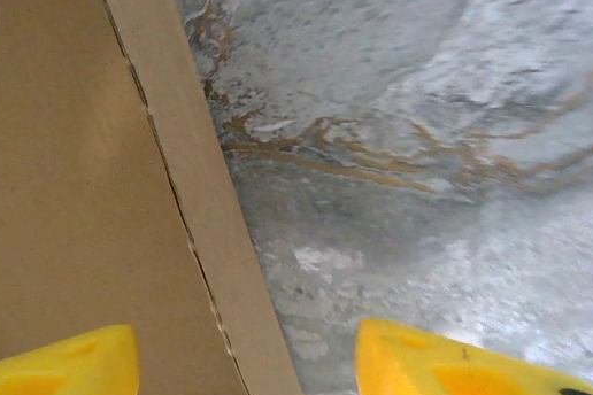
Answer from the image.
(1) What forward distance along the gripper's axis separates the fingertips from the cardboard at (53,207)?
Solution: 5.6 cm.
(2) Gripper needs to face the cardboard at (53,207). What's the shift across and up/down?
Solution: Left 6.1 cm, up 0.1 cm.
